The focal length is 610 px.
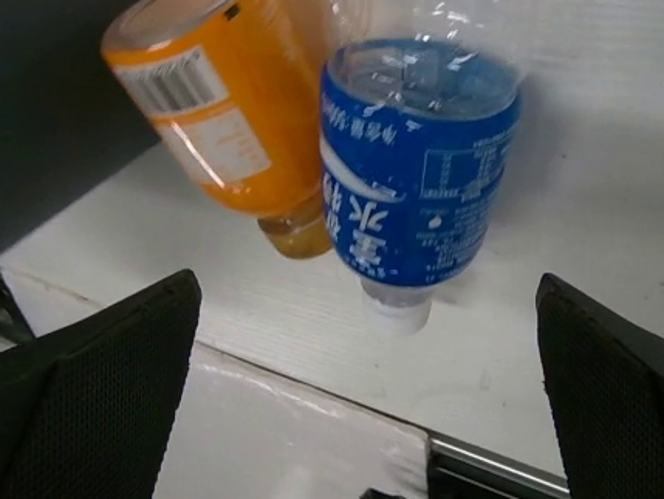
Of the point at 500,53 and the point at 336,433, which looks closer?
the point at 500,53

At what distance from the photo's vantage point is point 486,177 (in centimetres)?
18.8

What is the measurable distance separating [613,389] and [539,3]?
0.474 feet

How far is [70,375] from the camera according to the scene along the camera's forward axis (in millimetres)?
95

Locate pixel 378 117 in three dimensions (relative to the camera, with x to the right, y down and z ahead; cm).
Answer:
(1.4, -4.0, 17.9)

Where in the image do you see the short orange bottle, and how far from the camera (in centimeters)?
[223, 107], 20.6 centimeters

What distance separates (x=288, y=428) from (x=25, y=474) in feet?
1.232

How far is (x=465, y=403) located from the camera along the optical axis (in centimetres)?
33.1

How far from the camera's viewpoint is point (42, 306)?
0.563 metres

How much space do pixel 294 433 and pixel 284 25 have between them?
31.8cm

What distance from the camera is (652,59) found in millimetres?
181

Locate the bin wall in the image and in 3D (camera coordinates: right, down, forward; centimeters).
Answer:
(3, 39), at (-11.3, -7.3, 21.6)

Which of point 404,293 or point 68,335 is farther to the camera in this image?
point 404,293

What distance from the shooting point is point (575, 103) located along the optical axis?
20.3cm

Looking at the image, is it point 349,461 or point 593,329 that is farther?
point 349,461

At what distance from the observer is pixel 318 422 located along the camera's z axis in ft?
1.378

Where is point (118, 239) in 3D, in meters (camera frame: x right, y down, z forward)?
(-0.145, -0.007, 0.430)

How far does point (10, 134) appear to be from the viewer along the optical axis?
226 mm

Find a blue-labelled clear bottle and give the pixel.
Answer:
(423, 163)

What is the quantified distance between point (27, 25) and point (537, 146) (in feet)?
0.625
